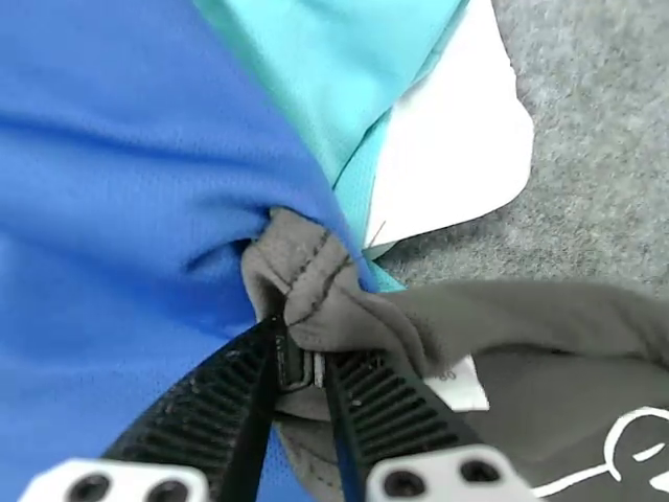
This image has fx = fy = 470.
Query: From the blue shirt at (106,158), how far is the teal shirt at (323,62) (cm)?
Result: 5.6 cm
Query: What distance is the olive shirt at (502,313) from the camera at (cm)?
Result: 13.1 cm
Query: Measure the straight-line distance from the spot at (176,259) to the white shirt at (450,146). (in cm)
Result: 7.5 cm
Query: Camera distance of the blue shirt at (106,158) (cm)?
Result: 10.9 cm
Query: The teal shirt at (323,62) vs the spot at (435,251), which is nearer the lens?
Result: The teal shirt at (323,62)
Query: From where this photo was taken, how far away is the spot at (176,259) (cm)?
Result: 11.4 cm
